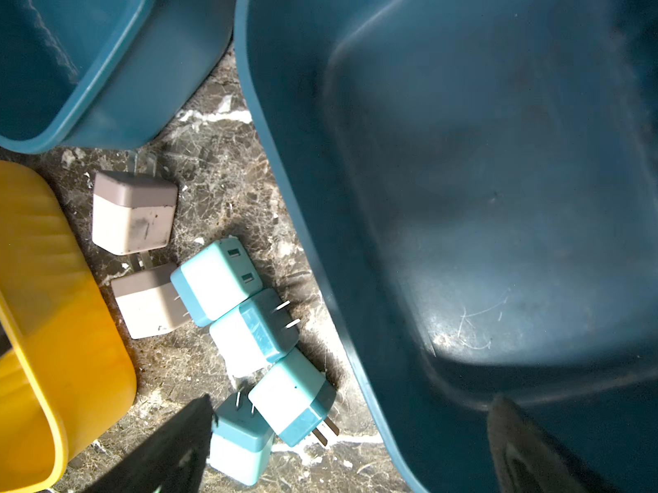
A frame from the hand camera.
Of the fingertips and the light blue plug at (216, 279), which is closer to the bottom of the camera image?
the fingertips
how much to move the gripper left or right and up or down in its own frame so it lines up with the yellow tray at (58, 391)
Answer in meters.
0.194 meters to the left, then 0.073 meters down
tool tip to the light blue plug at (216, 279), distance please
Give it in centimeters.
~12.1 centimeters
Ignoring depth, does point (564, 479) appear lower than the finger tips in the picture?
yes
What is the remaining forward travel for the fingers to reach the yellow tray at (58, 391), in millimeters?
~62 millimeters
